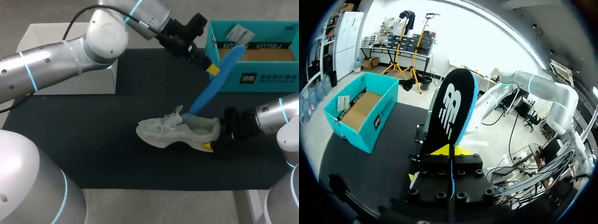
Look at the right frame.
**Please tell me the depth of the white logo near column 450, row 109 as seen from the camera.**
around 127 mm

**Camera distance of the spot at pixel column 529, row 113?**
around 3394 mm

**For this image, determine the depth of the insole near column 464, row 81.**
around 119 mm

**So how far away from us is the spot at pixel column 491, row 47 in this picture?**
around 2375 mm

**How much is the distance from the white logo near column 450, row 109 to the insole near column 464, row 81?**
around 40 mm

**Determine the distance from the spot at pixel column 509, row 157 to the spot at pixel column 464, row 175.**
around 2119 mm

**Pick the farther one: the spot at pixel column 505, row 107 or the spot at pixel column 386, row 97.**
the spot at pixel column 505, row 107

